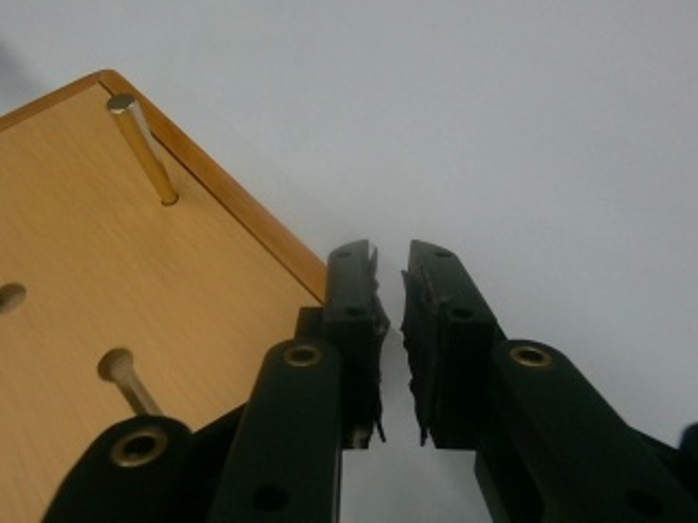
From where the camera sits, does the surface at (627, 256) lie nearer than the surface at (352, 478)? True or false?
false

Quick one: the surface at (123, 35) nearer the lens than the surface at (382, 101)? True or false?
false

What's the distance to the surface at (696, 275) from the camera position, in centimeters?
16.0

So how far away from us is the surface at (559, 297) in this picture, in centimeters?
15.6

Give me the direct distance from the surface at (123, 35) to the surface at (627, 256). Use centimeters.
26.1

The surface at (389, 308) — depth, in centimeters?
15.5

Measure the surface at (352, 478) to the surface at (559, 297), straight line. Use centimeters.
8.8

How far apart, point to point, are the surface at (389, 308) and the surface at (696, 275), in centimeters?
10.4

